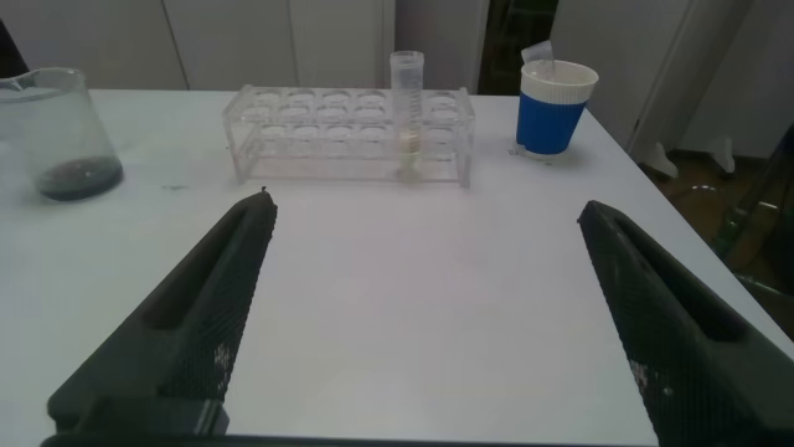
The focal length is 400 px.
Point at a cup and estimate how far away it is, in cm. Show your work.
Location: (558, 87)
Edges: (553, 156), (560, 61)
Apparent size = √((560 − 553)² + (156 − 61)²) = 95 px
True size ≈ 10.3 cm
Distance = focal length × true size ÷ apparent size = 400 × 10.3 ÷ 95 = 43.4 cm
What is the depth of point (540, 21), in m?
2.417
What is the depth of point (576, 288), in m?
0.309
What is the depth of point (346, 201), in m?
0.392
